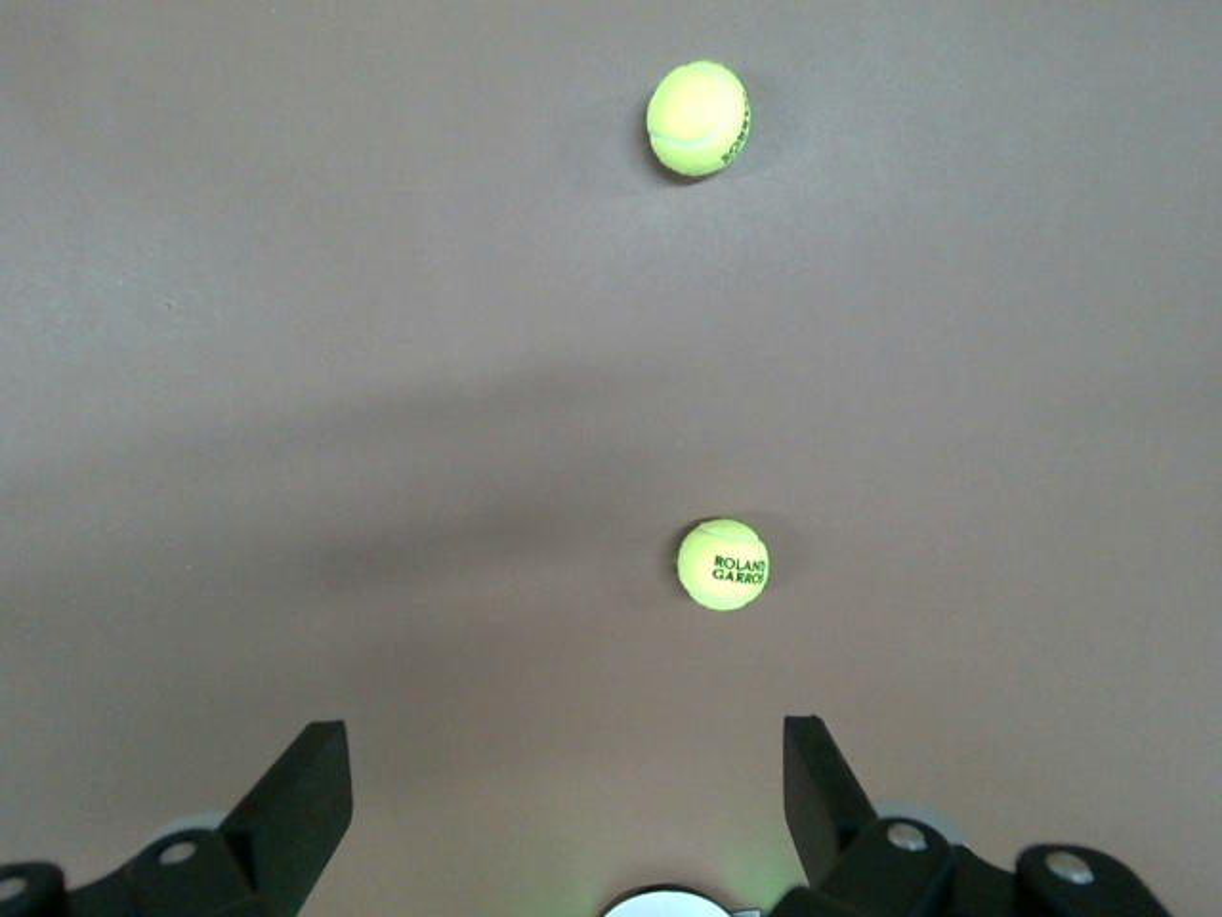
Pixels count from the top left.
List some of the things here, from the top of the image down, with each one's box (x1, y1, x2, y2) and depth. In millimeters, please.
1. yellow tennis ball: [645, 61, 750, 178], 459 mm
2. yellow tennis ball: [676, 520, 769, 611], 536 mm

